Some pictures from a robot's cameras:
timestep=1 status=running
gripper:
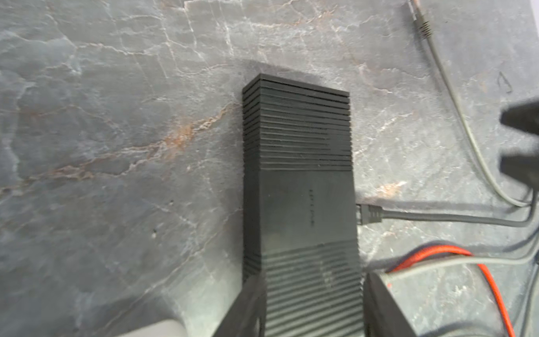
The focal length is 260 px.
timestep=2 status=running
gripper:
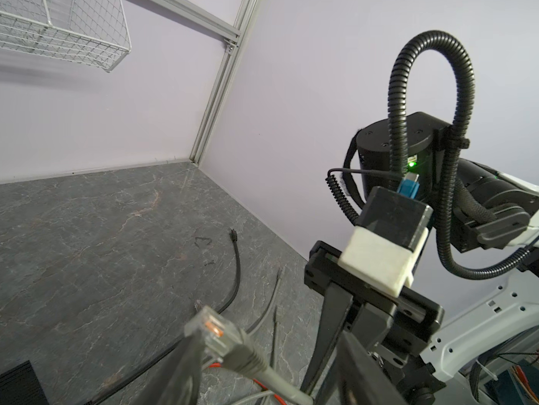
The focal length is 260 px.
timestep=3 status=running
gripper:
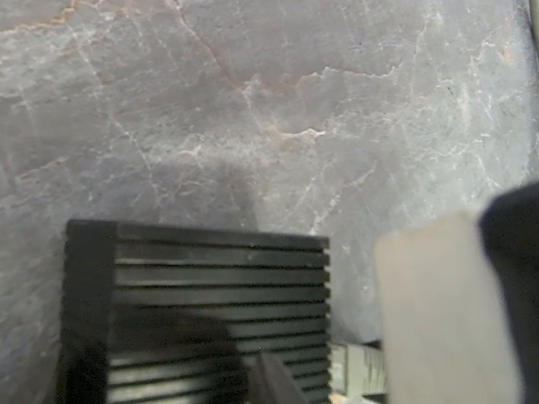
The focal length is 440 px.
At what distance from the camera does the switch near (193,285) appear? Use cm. 9.6 cm
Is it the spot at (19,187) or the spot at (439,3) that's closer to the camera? the spot at (19,187)
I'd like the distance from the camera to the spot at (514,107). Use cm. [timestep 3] 31.3 cm
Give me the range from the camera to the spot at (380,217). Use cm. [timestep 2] 13.4 cm
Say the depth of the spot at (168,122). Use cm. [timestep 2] 76.8 cm
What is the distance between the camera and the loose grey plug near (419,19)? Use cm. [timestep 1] 24.8 cm
